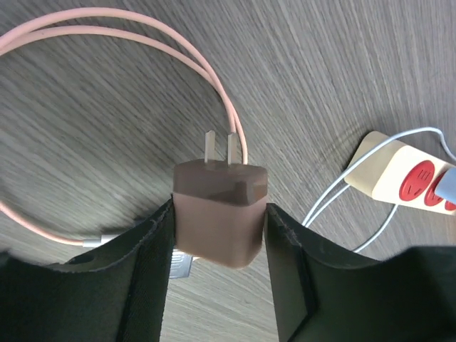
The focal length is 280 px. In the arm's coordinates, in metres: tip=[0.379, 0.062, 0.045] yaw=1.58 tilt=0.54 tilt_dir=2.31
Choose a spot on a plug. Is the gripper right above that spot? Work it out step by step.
Plug: at (219, 195)
Going straight down, the gripper lands at: (222, 206)
Offset right in the image ≈ -0.010 m
Offset up in the image ≈ 0.023 m
Image right, in the arm's axes = (cos(yaw), sin(yaw)) = (cos(1.58), sin(1.58)) = (-0.009, 1.000)
Image up, in the arm's axes = (-sin(yaw), cos(yaw)) = (-1.000, -0.009)
Move = offset right · image right + offset up · image up = -0.010 · (-0.009, 1.000) + 0.023 · (-1.000, -0.009) = (-0.023, -0.010) m
New position = tip + move = (0.379, 0.062) + (-0.023, -0.010) = (0.356, 0.052) m
Length of the move = √((-0.023)² + (-0.010)²) = 0.025 m
Lined up (within 0.02 m)? 0.025 ≥ 0.02, so no
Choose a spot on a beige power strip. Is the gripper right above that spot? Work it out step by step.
Beige power strip: at (400, 174)
Going straight down, the gripper lands at: (222, 206)
Offset right in the image ≈ 0.142 m
Offset up in the image ≈ -0.013 m, ignoring height (the point only appears above the landing spot because of the viewpoint)
Image right, in the arm's axes = (cos(yaw), sin(yaw)) = (cos(1.58), sin(1.58)) = (-0.009, 1.000)
Image up, in the arm's axes = (-sin(yaw), cos(yaw)) = (-1.000, -0.009)
Move = offset right · image right + offset up · image up = 0.142 · (-0.009, 1.000) + (-0.013) · (-1.000, -0.009) = (0.012, 0.142) m
New position = tip + move = (0.379, 0.062) + (0.012, 0.142) = (0.391, 0.204) m
Length of the move = √(0.012² + 0.142²) = 0.143 m
Lined up (within 0.02 m)? 0.143 ≥ 0.02, so no
